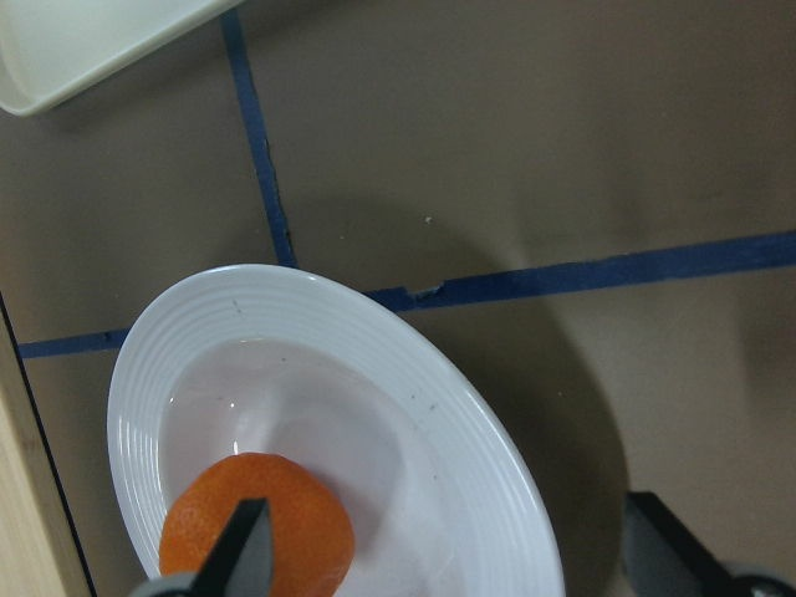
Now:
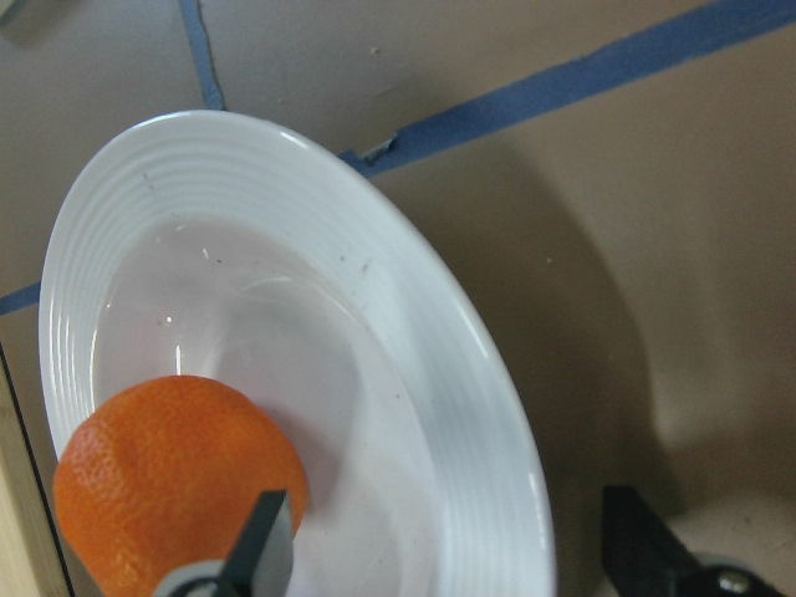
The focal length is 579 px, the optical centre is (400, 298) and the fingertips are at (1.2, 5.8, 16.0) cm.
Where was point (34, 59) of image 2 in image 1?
[86, 145]
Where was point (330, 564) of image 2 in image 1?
[367, 594]
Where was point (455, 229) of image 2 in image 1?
[489, 361]
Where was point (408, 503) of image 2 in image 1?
[437, 554]
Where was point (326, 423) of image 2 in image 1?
[369, 488]
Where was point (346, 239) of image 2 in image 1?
[417, 383]
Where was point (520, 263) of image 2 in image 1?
[538, 392]
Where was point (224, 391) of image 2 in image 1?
[291, 468]
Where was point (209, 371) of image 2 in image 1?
[261, 437]
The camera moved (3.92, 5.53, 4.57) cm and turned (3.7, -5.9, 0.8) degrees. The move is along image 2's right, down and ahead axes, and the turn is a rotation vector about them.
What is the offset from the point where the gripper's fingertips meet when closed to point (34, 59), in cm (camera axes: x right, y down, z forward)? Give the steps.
Match in image 1: (86, 145)
Lens distortion: small
Corrected for the turn = (86, 145) rotated by (-3.7, 5.9, -0.8) degrees = (161, 194)
Shift in y = 194 − 59 = 135 px
Pixels from centre = 194 − 298 = -104 px
Depth = (focal length × move down − pixels from centre × move ahead) ÷ shift = (579 × 5.53 − (-104) × 4.57) ÷ 135 = (3201.87 − (-475.28)) ÷ 135 = 3677.15 ÷ 135 = 27.2 cm
Right of the camera ≈ -17.3 cm
Down from the camera ≈ -11.4 cm
Offset = (right, down, depth) − fingertips = (-17.3, -11.4, 27.2) − (1.2, 5.8, 16.0) = (-18.5, -17.2, 11.2) cm
If I closed now, would that point be between the fingertips? no
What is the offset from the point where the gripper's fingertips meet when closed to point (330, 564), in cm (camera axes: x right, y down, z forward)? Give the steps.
Match in image 1: (367, 594)
Lens distortion: small
Corrected for the turn = (367, 594) rotated by (-3.7, 5.9, -0.8) degrees = (431, 643)
Shift in x = 431 − 330 = 101 px
Pixels from centre = 431 − 400 = 31 px
Depth = (focal length × move right − pixels from centre × move ahead) ÷ shift = (579 × 3.92 − 31 × 4.57) ÷ 101 = (2269.68 − 141.67) ÷ 101 = 2128.01 ÷ 101 = 21.1 cm
Right of the camera = (x − centre x) × depth ÷ focal length = (330 − 400) × 21.1 ÷ 579 = -2.6 cm
Down from the camera = (y − centre y) × depth ÷ focal length = (564 − 298) × 21.1 ÷ 579 = 9.7 cm
Offset = (right, down, depth) − fingertips = (-2.6, 9.7, 21.1) − (1.2, 5.8, 16.0) = (-3.8, 3.9, 5.1) cm
If I closed now, would that point be between the fingertips? no
